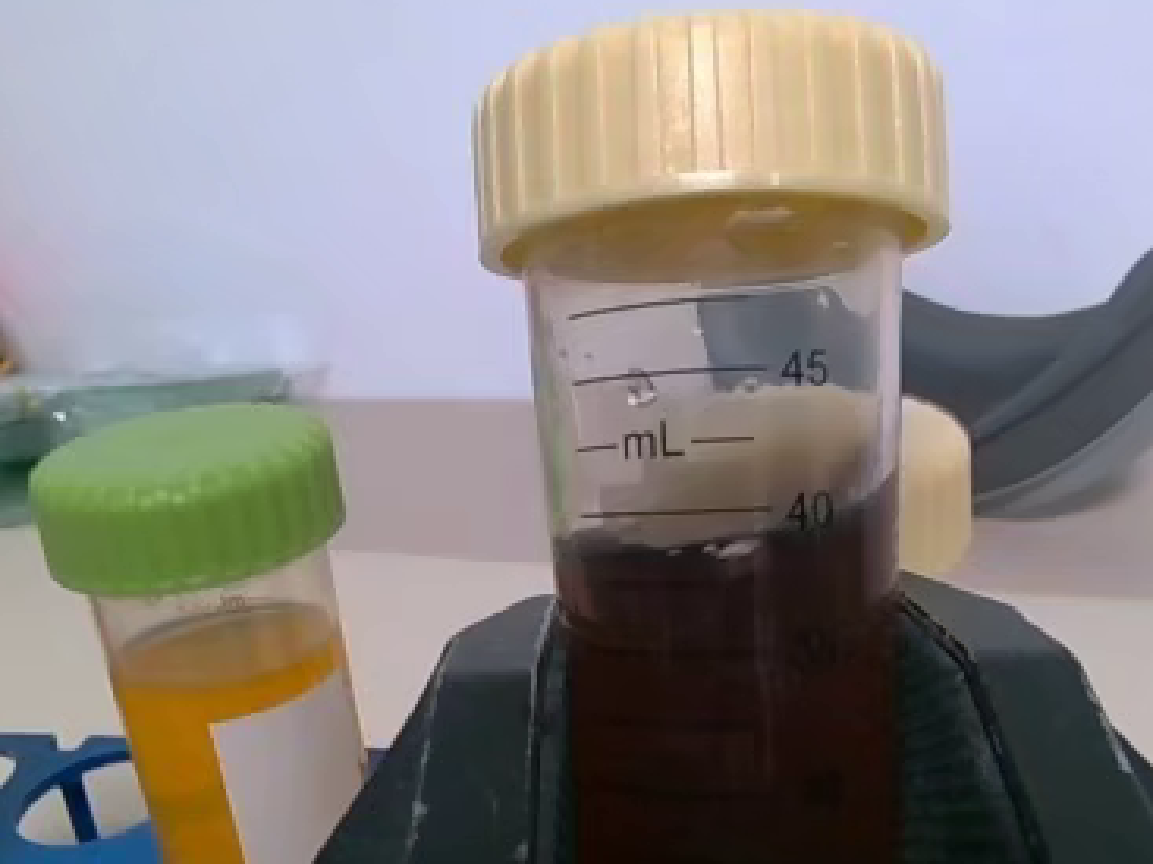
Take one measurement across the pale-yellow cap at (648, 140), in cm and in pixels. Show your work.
Real size ≈ 2.9 cm
Edge pixels: (475, 150), (939, 124)
Size in pixels = sqrt((939 - 475)^2 + (150 - 124)^2) = 465 px
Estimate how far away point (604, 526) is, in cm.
8.2
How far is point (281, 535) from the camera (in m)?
0.141
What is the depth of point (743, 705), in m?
0.080
